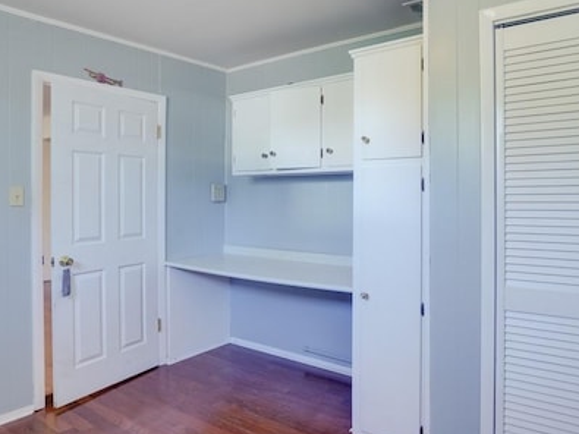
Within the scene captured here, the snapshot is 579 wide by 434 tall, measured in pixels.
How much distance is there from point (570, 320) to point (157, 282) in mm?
2836

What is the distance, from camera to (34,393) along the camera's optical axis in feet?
9.36

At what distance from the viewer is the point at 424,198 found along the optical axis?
1924 mm

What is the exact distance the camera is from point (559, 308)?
155 cm

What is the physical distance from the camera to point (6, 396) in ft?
9.03

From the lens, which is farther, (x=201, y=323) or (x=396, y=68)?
(x=201, y=323)

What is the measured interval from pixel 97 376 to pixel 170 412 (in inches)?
26.5

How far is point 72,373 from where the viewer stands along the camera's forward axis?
297cm

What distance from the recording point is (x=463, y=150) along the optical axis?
1770 mm

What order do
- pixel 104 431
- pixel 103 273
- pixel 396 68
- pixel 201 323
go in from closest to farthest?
pixel 396 68 → pixel 104 431 → pixel 103 273 → pixel 201 323

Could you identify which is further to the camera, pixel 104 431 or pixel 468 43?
pixel 104 431

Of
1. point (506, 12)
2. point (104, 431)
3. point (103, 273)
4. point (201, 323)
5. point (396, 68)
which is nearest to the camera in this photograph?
point (506, 12)

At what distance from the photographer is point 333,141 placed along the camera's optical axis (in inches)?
112

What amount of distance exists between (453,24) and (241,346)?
3.05 meters

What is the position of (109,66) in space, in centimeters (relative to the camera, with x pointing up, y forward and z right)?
(103, 318, -120)

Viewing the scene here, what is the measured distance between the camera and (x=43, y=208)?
9.58 ft

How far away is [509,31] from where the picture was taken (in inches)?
64.8

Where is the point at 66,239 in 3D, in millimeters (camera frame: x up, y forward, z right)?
(-146, 2941, -1371)

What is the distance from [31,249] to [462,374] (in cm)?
256

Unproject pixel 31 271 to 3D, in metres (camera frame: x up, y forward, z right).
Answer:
(-0.33, 2.85, -1.53)

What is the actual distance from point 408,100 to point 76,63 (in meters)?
2.20

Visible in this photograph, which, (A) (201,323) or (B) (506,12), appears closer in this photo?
(B) (506,12)

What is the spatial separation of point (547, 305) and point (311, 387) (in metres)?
1.83
